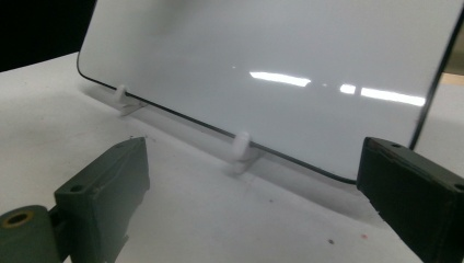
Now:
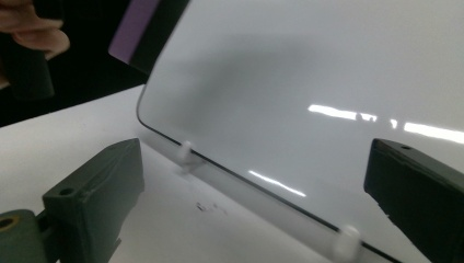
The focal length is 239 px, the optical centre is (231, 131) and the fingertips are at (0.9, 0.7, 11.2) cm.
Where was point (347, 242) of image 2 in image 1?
[240, 144]
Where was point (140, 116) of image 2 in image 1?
[80, 69]
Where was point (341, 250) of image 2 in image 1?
[235, 150]
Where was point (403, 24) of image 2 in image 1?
out of view
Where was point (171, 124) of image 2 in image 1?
[111, 73]
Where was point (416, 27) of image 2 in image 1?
out of view
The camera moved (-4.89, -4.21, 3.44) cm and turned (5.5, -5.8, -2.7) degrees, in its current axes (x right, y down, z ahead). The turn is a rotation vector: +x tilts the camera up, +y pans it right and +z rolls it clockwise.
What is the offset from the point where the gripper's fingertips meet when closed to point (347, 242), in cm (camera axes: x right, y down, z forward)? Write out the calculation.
Same point in image 1: (240, 144)
Lens distortion: small
With the camera's turn undone = (240, 144) rotated by (-5.5, 5.8, 2.7) degrees = (263, 168)
Parallax in x = 263 - 347 = -84 px
Pixels from centre = 263 - 231 = 32 px
Depth = (focal length × move right - pixels from centre × move ahead) / parallax = (239 × (-4.89) - 32 × 3.44) / (-84) = (-1168.71 - 110.08) / (-84) = -1278.79 / (-84) = 15.2 cm
Right of the camera ≈ 7.5 cm
Down from the camera ≈ 7.2 cm
Offset = (right, down, depth) - fingertips = (7.5, 7.2, 15.2) - (0.9, 0.7, 11.2) = (6.6, 6.5, 4.0) cm
Would the fingertips close on that exact spot? no
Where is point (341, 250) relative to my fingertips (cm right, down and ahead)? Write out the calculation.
Same point in image 1: (235, 150)
Lens distortion: small
With the camera's turn undone = (235, 150) rotated by (-5.5, 5.8, 2.7) degrees = (258, 174)
Parallax in x = 258 - 341 = -83 px
Pixels from centre = 258 - 231 = 27 px
Depth = (focal length × move right - pixels from centre × move ahead) / parallax = (239 × (-4.89) - 27 × 3.44) / (-83) = (-1168.71 - 92.88) / (-83) = -1261.59 / (-83) = 15.2 cm
Right of the camera ≈ 7.1 cm
Down from the camera ≈ 7.7 cm
Offset = (right, down, depth) - fingertips = (7.1, 7.7, 15.2) - (0.9, 0.7, 11.2) = (6.2, 7.0, 4.0) cm
Would the fingertips close on that exact spot? no
